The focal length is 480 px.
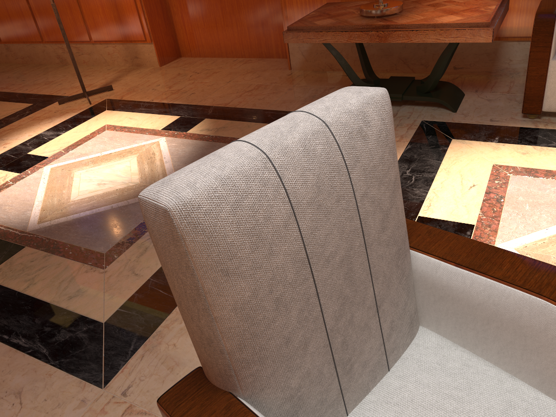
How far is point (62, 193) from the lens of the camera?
2.87m

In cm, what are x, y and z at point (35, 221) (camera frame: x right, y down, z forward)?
(-133, 18, 263)

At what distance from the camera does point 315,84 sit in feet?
12.7

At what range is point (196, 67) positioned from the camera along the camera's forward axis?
15.8ft

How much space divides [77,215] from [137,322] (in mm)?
1014

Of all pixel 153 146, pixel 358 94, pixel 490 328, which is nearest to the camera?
pixel 358 94

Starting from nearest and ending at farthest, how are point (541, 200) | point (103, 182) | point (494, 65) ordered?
point (541, 200), point (103, 182), point (494, 65)

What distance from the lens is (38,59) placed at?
5863mm

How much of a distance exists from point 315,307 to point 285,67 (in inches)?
148

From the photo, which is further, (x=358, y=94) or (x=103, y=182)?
(x=103, y=182)

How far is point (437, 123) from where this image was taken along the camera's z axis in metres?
2.97

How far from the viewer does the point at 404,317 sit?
1104 millimetres

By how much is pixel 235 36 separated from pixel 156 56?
867 millimetres

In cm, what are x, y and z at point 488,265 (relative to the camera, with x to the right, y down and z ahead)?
(45, 16, 102)

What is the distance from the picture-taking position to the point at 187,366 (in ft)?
5.39

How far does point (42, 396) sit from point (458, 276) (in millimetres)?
1413

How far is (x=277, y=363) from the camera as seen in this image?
85cm

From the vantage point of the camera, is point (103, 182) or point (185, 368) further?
point (103, 182)

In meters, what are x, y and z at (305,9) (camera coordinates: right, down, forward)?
(0.23, -1.45, 3.89)

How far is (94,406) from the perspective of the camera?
1.56 metres

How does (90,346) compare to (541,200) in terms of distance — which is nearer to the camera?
(90,346)

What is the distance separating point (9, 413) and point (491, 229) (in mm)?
1929

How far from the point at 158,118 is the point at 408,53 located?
1999 mm
